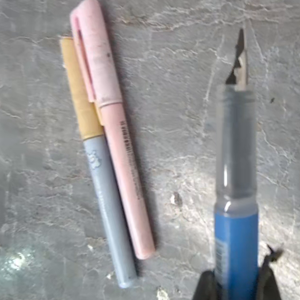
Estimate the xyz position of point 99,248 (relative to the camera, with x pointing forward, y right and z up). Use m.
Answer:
(0.218, -0.027, -0.054)

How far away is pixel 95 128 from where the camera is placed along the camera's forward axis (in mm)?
194

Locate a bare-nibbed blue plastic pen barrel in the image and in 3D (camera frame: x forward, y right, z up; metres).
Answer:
(237, 228), at (0.085, 0.023, -0.019)

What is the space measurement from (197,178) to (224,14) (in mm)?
79

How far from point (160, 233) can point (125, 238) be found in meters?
0.021

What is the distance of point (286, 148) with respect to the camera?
0.138 meters

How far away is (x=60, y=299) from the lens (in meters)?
0.243

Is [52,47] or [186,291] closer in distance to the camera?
[186,291]

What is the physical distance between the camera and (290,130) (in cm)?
13.6

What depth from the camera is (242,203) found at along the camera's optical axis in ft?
0.274

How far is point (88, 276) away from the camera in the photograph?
0.226 m

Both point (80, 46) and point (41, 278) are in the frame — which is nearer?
point (80, 46)

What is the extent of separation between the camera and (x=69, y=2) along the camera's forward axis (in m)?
0.211

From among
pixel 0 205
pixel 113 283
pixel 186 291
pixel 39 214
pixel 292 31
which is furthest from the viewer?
pixel 0 205

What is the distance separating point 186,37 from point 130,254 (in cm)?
11.7

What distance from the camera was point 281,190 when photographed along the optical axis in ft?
0.466

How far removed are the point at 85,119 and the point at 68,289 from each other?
0.354 feet

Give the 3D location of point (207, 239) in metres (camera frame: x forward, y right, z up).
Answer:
(0.170, 0.031, -0.043)
